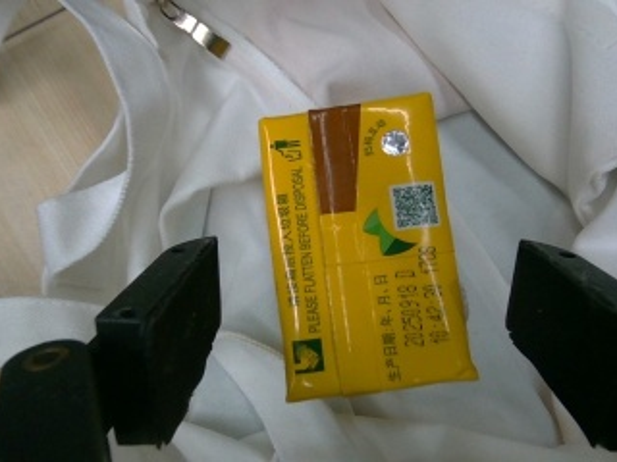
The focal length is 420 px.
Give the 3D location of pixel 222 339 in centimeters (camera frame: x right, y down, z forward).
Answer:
(-3.2, 4.1, 15.7)

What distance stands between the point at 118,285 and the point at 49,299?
0.02 metres

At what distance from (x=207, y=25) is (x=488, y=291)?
0.581 ft

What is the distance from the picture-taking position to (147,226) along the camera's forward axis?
16.4 cm

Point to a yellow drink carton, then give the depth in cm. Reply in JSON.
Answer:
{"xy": [369, 243], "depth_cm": 8.9}

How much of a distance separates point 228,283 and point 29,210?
10.1cm

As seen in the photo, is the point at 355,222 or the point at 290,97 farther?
the point at 290,97

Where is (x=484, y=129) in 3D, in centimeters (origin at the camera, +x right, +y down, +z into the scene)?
(8.9, -5.1, 20.8)

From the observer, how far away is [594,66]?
155 mm

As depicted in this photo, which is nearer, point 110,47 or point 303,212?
point 303,212

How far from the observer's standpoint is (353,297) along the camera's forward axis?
3.47 inches

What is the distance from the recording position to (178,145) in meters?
0.18

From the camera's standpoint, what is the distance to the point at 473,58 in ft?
0.59

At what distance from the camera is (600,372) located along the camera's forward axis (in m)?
0.07

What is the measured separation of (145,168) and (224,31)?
80 millimetres

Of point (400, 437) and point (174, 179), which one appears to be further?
point (174, 179)

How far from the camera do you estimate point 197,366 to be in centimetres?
8.5

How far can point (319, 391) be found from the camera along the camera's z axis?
0.285ft
